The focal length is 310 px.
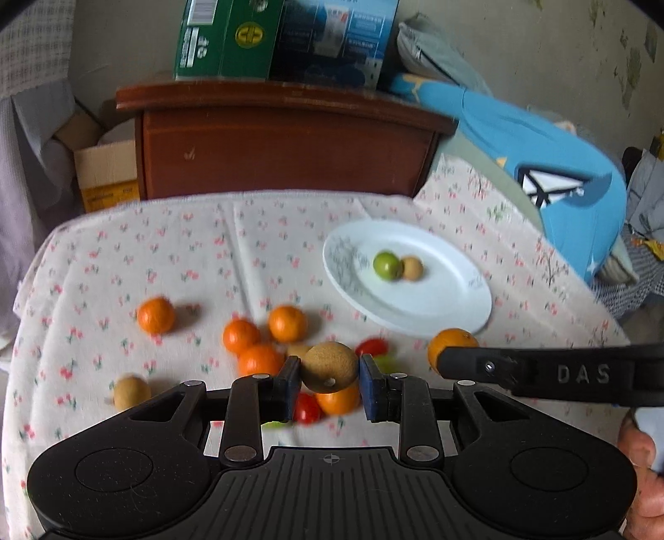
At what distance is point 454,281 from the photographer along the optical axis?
1.188ft

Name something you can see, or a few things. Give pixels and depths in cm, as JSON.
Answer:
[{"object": "reddish-brown cabinet", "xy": [285, 144], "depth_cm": 39.2}]

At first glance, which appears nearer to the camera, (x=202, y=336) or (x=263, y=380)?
(x=263, y=380)

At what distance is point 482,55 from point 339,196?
81.5cm

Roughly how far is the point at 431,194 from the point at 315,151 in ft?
0.695

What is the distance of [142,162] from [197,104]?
108 mm

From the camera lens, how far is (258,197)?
42.0cm

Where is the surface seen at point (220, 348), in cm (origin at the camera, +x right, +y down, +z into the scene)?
(-8.9, 6.2, 23.1)

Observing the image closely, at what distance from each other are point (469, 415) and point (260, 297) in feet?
0.774

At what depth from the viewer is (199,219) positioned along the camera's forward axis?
1.184 ft

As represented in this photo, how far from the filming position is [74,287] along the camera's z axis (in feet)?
0.764

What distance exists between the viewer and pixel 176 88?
27.6 cm

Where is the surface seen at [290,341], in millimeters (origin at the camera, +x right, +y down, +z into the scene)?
(-33, 56, 241)

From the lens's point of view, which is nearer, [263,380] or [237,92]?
[263,380]

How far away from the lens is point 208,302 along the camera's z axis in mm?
265

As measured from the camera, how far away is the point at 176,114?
1.009 feet

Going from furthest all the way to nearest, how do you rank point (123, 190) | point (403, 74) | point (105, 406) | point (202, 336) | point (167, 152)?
point (403, 74) > point (123, 190) > point (167, 152) > point (202, 336) > point (105, 406)

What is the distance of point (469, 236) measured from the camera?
17.36 inches
